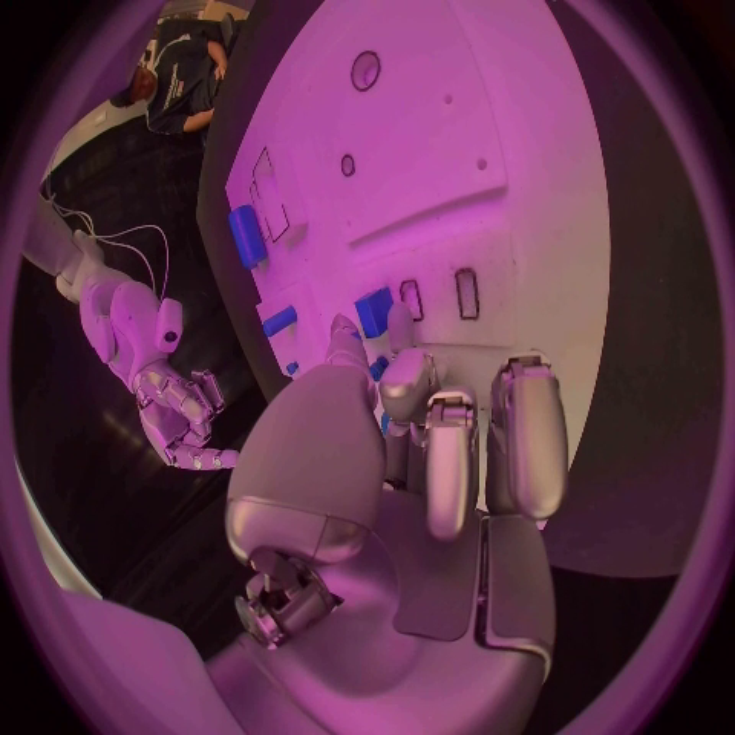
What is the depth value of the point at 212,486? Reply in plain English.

By my estimate, the point at 212,486 is 89.4 centimetres from the camera.

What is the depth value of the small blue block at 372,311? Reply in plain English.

By my estimate, the small blue block at 372,311 is 12.9 centimetres from the camera.

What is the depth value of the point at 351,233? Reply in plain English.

By my estimate, the point at 351,233 is 13.6 centimetres from the camera.

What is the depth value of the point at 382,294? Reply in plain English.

By my estimate, the point at 382,294 is 13.5 centimetres from the camera.

